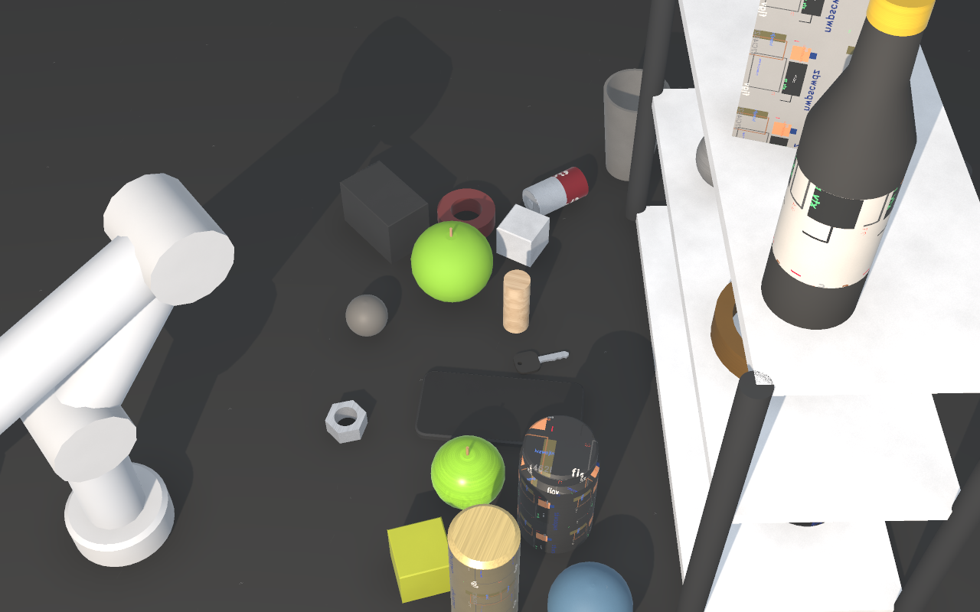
(1) Distance of the spot at pixel (429, 424) from the lens (millimeters)?
Solution: Roughly 1084 millimeters from the viewpoint.
(2) If I'm looking through this camera, how far away is the cube at (420, 559) (millimeters)?
Solution: 960 millimeters or so.
(3) How far is the spot at pixel (837, 600) from where the picture was taken (millimeters)?
Solution: Looks like 974 millimeters.
(4) Checking: how far is the can at (484, 560) from my camera right now (millimeters)?
Solution: Roughly 862 millimeters.
(5) What distance separates the spot at pixel (611, 131) from the cylinder at (516, 301) (millimeters)?
Solution: Approximately 234 millimeters.
(6) Checking: how far is the jar at (557, 483) from my camera right now (millimeters)?
Solution: The depth is 925 millimeters.
(7) What depth would a depth sensor at the camera report for the cylinder at (516, 301) (millimeters)?
Solution: Its depth is about 1123 millimeters.
